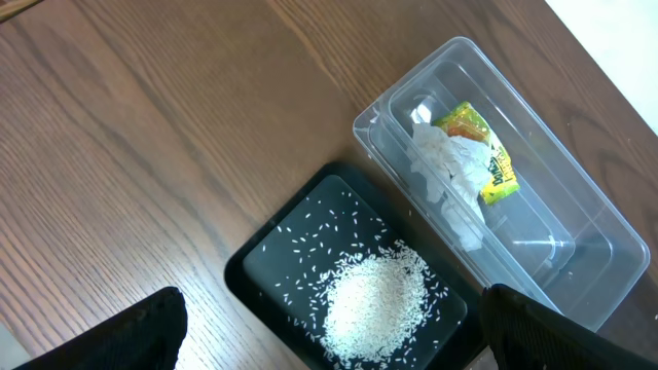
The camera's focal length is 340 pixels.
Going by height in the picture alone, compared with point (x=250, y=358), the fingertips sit higher.
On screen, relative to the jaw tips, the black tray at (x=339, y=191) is higher.
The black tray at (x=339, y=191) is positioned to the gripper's right.
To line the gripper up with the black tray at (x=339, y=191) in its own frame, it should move 11 millimetres right and 116 millimetres down.
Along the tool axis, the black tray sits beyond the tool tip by 296 millimetres.
